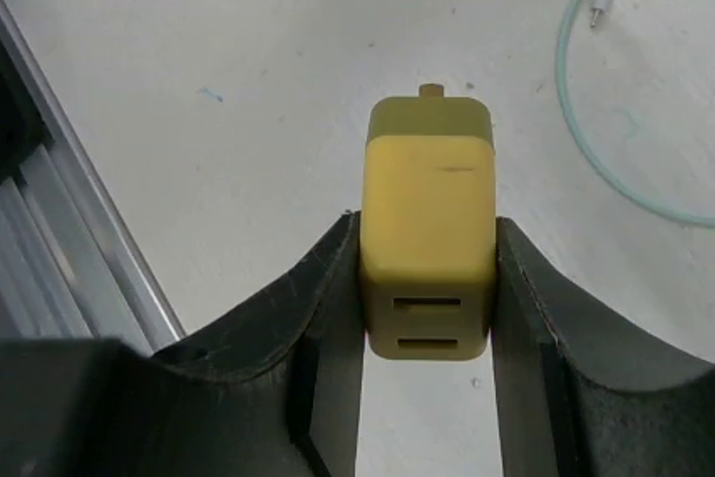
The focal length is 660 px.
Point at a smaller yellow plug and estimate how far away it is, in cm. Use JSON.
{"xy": [427, 235], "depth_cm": 12.1}
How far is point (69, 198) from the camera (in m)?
0.349
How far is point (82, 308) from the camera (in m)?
0.343
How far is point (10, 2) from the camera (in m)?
0.375
